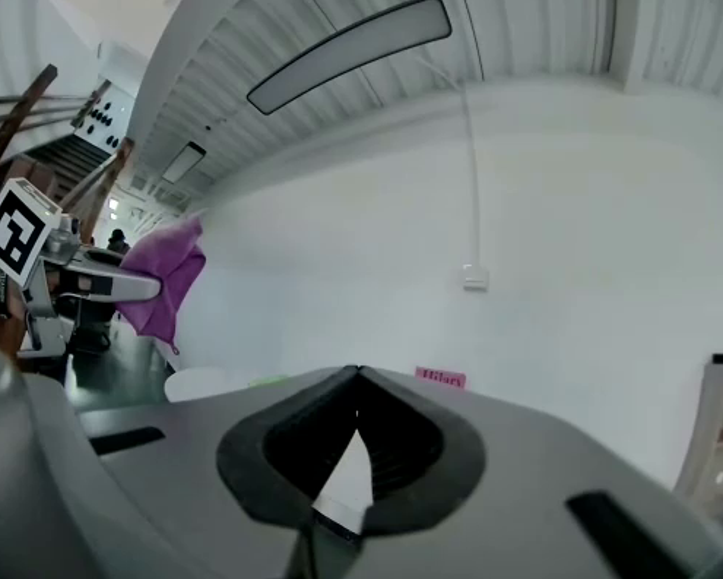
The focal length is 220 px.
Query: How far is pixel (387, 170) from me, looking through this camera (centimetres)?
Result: It's roughly 109.5 centimetres from the lens.
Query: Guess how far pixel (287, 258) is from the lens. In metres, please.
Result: Around 1.292 metres.
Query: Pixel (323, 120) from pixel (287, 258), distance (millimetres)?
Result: approx 1183 millimetres
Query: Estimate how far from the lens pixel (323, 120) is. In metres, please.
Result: Pixel (323, 120) sits about 1.457 metres away.
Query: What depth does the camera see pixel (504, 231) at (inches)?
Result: Its depth is about 29.6 inches.
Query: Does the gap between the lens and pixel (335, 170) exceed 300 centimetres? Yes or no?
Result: No.
